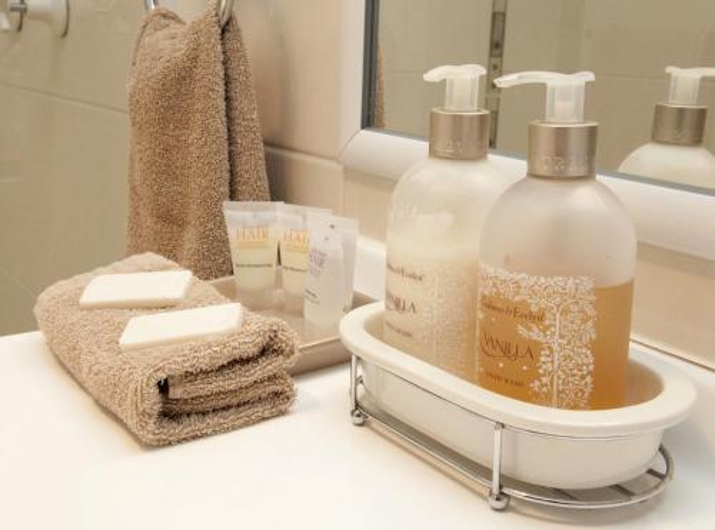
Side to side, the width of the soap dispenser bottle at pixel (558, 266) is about 70 mm.
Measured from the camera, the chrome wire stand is 608 mm away.
